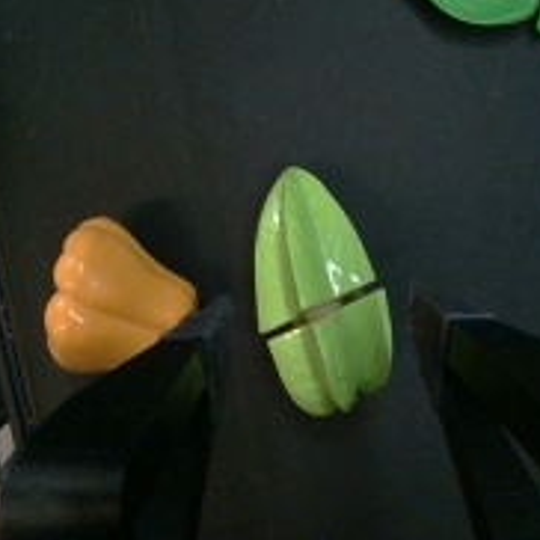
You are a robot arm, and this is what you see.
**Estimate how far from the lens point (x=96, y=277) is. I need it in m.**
0.193 m

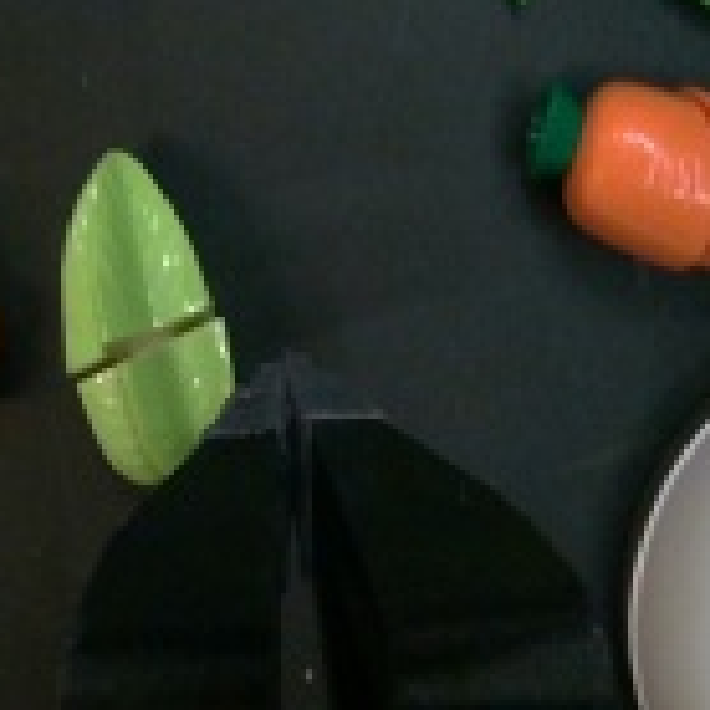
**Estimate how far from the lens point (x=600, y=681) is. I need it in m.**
0.076 m

